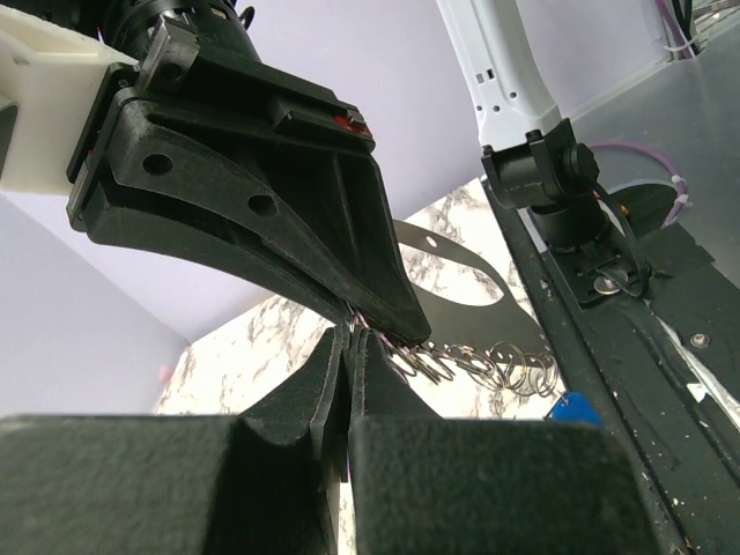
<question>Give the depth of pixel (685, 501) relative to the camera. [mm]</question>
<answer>286</answer>
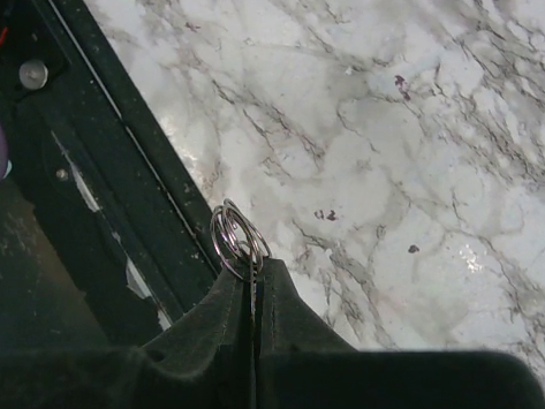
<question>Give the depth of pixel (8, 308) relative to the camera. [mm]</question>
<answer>456</answer>
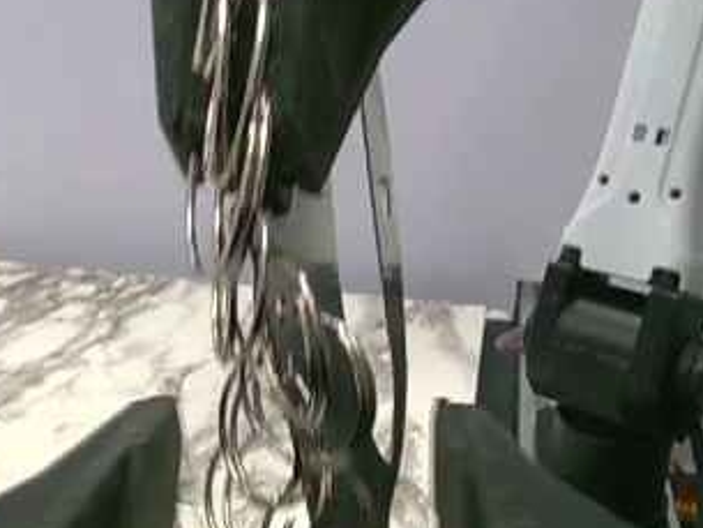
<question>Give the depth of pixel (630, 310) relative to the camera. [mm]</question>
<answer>420</answer>
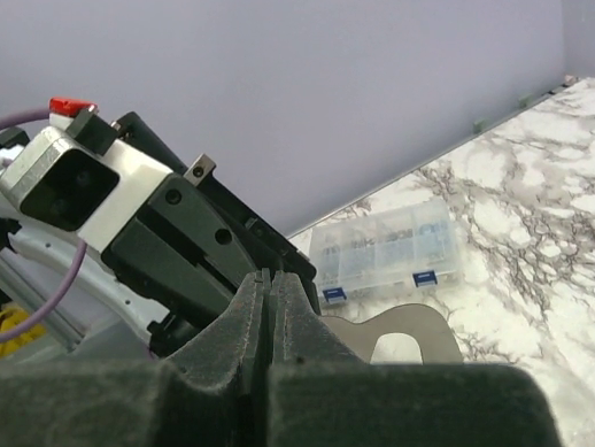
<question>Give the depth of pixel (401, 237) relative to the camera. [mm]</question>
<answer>620</answer>
